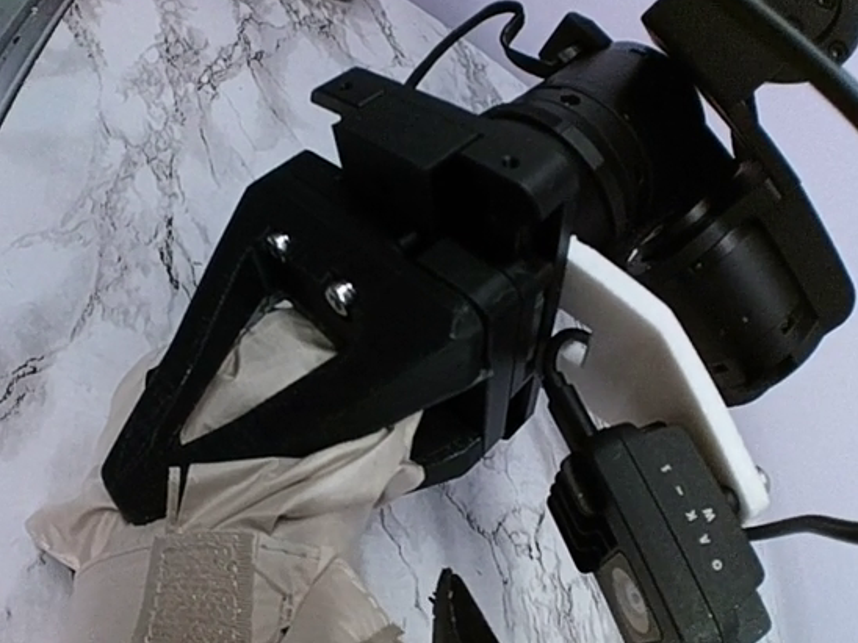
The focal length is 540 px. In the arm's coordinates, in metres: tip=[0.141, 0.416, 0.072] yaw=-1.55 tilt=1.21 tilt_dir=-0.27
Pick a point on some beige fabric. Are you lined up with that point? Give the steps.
Beige fabric: pixel (298, 513)
Spot straight below the gripper: (251, 626)
Offset right in the image: about -0.021 m (measured parallel to the ground, though from here the point appears right of the landing spot)
Offset up in the image: about 0.014 m
Image right, in the arm's axes = (cos(yaw), sin(yaw)) = (cos(-1.55), sin(-1.55)) = (0.021, -1.000)
Image up, in the arm's axes = (-sin(yaw), cos(yaw)) = (1.000, 0.021)
Move = offset right * image right + offset up * image up = -0.021 * (0.021, -1.000) + 0.014 * (1.000, 0.021) = (0.014, 0.021) m
Target = tip + move = (0.141, 0.416) + (0.014, 0.021) = (0.155, 0.437) m
Length of the move = sqrt(0.014^2 + 0.021^2) = 0.025 m
Lined up (within 0.02 m)? 0.025 >= 0.02, so no
